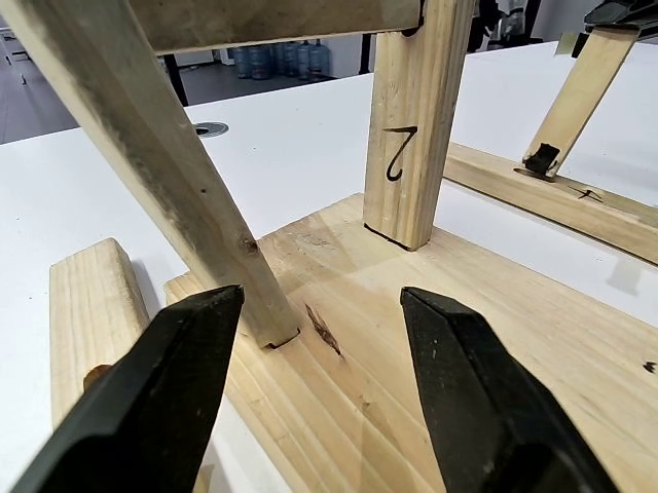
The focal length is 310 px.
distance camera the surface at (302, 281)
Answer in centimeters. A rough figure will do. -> 15 centimeters.
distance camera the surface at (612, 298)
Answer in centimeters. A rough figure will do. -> 17 centimeters.
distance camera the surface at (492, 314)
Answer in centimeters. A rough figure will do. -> 14 centimeters.
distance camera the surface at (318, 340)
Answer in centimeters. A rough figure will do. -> 13 centimeters.
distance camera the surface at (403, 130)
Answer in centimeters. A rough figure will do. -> 15 centimeters.
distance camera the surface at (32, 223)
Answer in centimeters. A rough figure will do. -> 24 centimeters.
